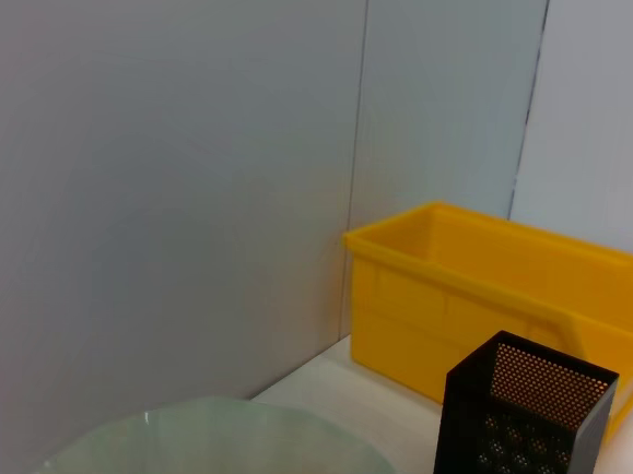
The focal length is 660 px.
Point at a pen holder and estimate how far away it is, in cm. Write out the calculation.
Pixel: (520, 430)
Opposite edges: (441, 415), (603, 438)
Size in pixels = sqrt((603 - 441)**2 + (438 - 415)**2) = 164 px
Actual size ~ 9.1 cm
Depth = focal length * actual size / size in pixels = 660 * 9.1 / 164 = 36.6 cm
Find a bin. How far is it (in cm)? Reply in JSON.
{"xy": [499, 299], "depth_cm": 45.1}
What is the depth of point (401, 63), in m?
0.565
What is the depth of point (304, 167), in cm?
49.6
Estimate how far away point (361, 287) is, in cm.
53.8
